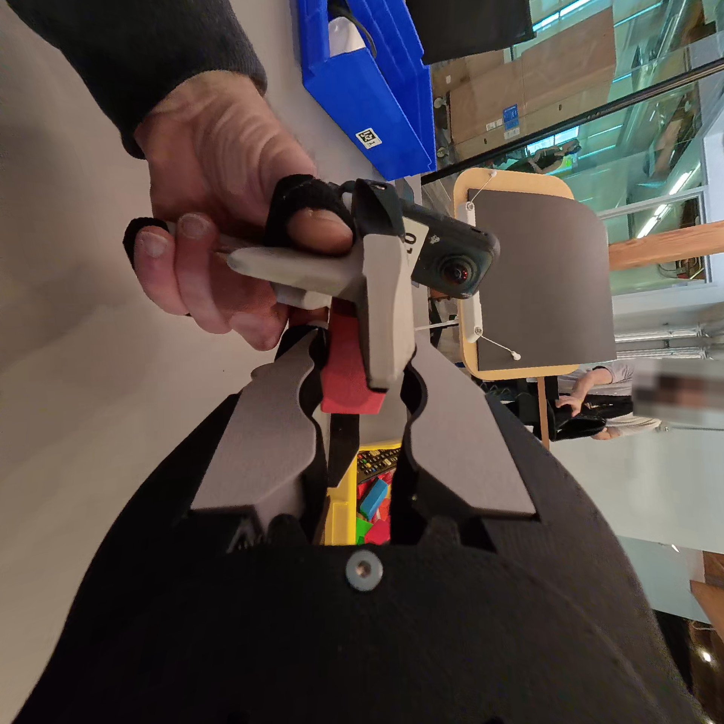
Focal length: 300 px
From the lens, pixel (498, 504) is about 6.4 cm away.
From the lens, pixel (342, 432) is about 15.8 cm away.
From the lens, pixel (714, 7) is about 318.8 cm away.
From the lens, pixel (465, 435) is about 8.0 cm away.
